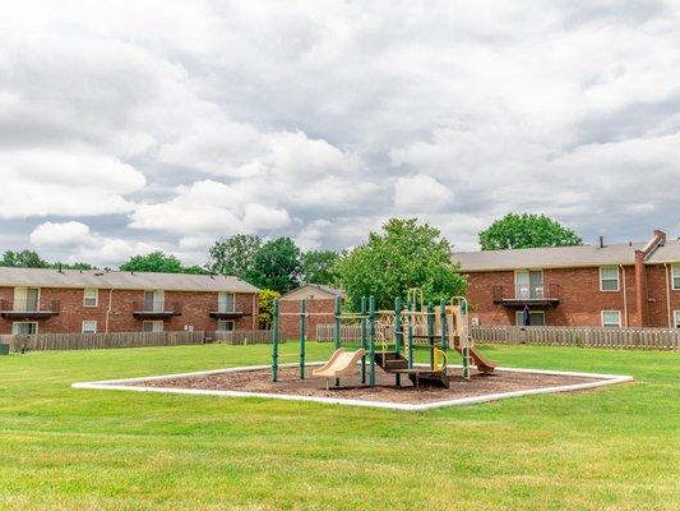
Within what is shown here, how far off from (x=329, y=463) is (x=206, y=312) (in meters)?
56.6

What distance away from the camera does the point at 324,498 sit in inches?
236

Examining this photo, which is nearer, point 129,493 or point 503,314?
point 129,493

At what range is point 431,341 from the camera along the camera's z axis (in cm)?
1660

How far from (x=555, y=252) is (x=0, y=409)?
148ft

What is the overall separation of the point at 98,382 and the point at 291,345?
27.7 m

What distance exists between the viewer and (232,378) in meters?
17.7

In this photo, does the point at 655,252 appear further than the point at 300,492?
Yes

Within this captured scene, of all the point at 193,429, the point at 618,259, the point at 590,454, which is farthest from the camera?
the point at 618,259

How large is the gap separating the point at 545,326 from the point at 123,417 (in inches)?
1473

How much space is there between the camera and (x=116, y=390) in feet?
48.4

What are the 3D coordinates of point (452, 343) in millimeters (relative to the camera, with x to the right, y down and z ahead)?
(3276, 2551, 18217)

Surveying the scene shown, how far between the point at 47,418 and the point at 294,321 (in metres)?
52.2

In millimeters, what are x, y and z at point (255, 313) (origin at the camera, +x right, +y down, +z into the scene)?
(-8952, 6183, 66547)

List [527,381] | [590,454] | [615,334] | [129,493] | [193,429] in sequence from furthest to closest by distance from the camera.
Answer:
[615,334]
[527,381]
[193,429]
[590,454]
[129,493]

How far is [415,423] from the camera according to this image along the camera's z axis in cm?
1047

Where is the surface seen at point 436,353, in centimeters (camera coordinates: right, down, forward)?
(267, 269, 1722)

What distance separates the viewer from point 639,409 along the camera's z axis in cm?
1211

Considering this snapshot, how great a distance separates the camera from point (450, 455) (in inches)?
313

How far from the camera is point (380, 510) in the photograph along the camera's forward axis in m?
5.69

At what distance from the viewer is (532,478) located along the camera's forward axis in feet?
22.4

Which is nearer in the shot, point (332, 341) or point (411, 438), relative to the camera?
point (411, 438)

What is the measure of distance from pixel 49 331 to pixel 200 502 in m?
52.6
